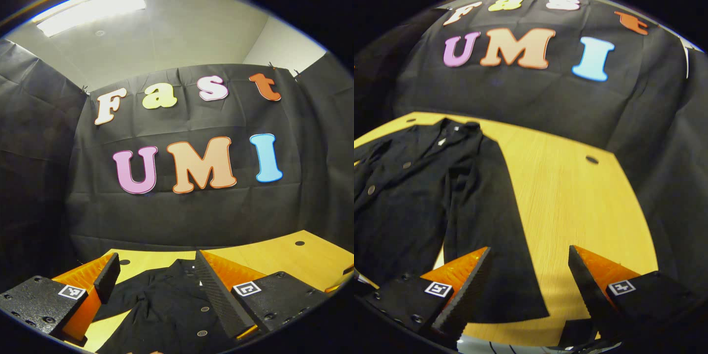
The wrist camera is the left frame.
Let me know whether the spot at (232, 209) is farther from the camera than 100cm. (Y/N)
N.
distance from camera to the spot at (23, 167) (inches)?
18.8in.
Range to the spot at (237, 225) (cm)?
76.1cm.
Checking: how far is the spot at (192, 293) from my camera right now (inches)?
12.8in.
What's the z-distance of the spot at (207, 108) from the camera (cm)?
80.1cm.
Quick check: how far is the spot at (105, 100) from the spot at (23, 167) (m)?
0.836m.
